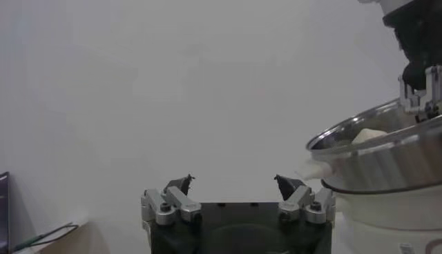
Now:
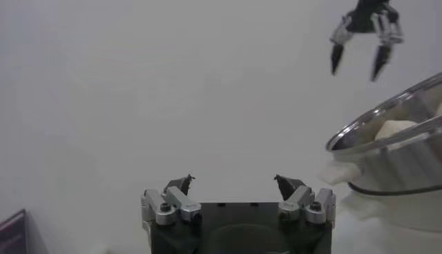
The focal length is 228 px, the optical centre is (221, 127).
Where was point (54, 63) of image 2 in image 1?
[50, 29]
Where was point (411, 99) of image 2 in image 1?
[388, 112]
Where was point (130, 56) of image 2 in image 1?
[131, 33]
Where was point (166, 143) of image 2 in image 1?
[157, 124]
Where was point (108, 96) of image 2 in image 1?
[103, 70]
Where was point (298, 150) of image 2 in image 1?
[282, 146]
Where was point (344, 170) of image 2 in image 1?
[318, 168]
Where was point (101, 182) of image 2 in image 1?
[88, 154]
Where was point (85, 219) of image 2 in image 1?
[68, 187]
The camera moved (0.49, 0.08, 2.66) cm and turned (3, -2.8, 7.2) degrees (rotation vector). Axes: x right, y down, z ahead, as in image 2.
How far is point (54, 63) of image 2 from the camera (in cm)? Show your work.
In image 1: (50, 29)
Lens distortion: small
With the camera's turn undone = (50, 29) rotated by (-3, 2.8, -7.2) degrees = (60, 66)
Shift in x = 60 - 54 = 6 px, too small to triangulate
Depth: about 76.2 cm
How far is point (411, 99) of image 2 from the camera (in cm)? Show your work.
In image 1: (388, 112)
Lens distortion: small
With the camera's turn undone = (388, 112) rotated by (-3, 2.8, -7.2) degrees = (402, 101)
Shift in x = 402 - 411 = -9 px, too small to triangulate
Depth: about 43.2 cm
